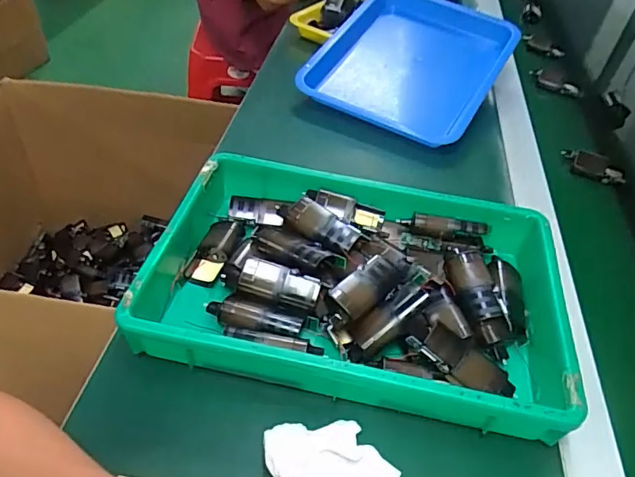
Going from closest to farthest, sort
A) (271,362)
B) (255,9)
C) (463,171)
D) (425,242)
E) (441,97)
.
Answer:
(271,362)
(425,242)
(463,171)
(441,97)
(255,9)

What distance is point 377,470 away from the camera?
0.384 meters

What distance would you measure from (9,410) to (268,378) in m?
0.191

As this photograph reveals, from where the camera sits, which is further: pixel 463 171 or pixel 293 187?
pixel 463 171

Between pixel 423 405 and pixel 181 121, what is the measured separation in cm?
78.4

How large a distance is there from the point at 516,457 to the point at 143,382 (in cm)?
31.2

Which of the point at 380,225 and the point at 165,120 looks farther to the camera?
the point at 165,120

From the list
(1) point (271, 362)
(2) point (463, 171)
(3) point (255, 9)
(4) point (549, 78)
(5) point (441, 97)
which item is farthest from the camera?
(3) point (255, 9)

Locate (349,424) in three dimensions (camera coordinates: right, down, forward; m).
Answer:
(0.025, 0.146, 0.397)

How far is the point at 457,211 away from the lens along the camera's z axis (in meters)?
0.550

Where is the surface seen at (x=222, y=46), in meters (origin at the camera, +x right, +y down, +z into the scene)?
(-0.262, -0.533, 1.405)

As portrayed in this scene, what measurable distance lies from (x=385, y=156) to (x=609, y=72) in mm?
1138

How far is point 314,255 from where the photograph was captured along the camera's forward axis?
1.579ft

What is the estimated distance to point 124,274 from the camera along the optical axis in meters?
1.007

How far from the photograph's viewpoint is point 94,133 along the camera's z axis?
1.004 meters

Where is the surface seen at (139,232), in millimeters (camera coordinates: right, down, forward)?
(-406, -13, 1159)

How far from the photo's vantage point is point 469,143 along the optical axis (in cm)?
73.0

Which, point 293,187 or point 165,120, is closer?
point 293,187

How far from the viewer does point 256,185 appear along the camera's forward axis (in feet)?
1.901

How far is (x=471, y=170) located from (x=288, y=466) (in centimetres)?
48.4

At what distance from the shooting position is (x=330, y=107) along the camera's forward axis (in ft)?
2.544

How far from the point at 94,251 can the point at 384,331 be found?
846 mm

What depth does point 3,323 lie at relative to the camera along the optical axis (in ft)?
1.931
